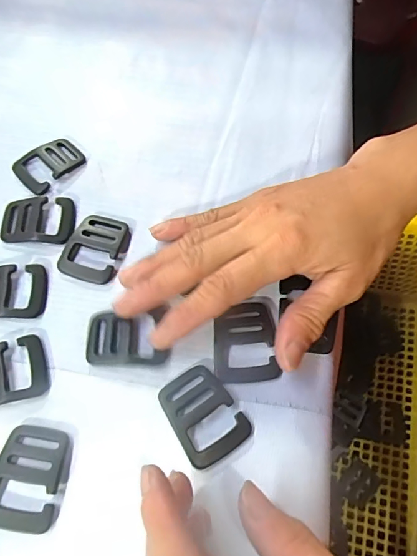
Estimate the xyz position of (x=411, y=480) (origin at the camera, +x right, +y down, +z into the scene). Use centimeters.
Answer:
(16.2, 16.2, 34.7)

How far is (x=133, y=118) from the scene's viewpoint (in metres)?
0.301

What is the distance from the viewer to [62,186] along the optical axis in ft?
0.894

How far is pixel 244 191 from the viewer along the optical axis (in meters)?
0.276

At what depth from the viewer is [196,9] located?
360mm

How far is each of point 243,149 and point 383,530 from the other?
30.8 centimetres

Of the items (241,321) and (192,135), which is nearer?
(241,321)

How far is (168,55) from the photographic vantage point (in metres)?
0.330

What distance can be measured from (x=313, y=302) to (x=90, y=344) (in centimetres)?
11.7

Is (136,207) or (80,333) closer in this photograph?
(80,333)

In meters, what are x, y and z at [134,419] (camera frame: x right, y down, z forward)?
(-0.037, 0.070, 0.213)

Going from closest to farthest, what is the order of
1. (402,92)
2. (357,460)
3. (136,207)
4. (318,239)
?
(318,239) < (136,207) < (357,460) < (402,92)

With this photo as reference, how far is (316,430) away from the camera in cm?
20.8

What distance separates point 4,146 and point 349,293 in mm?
242

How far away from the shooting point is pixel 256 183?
0.279m

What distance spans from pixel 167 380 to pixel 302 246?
96mm

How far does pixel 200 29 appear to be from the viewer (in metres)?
0.349

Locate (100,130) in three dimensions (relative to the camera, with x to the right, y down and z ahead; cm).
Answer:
(-7.6, -10.3, 29.7)

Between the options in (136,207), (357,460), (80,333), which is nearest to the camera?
(80,333)

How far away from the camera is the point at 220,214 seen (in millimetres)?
247

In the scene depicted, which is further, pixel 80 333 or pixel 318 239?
pixel 80 333

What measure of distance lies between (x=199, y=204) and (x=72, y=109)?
0.413ft

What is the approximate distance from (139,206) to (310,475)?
0.177 m
